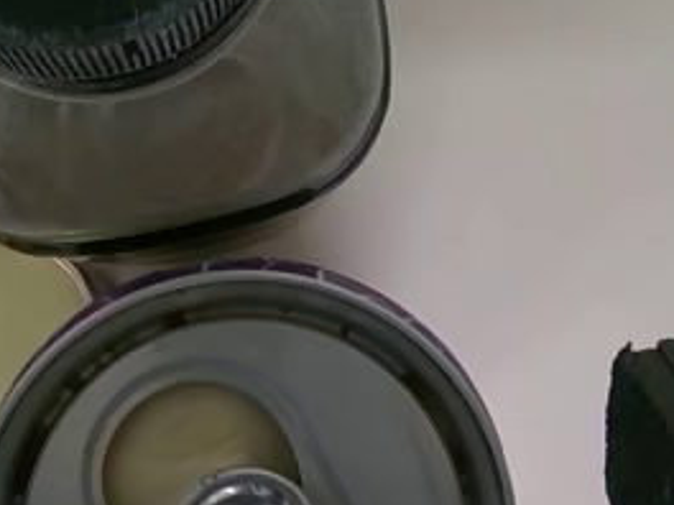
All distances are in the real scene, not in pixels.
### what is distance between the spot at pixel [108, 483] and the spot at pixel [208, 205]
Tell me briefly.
Estimated: 4.0 centimeters.

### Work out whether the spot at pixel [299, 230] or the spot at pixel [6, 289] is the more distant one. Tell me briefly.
The spot at pixel [299, 230].

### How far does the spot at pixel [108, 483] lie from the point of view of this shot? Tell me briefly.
Approximately 9.9 centimeters.

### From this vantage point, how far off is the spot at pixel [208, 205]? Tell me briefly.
It's roughly 12.6 centimeters from the lens.

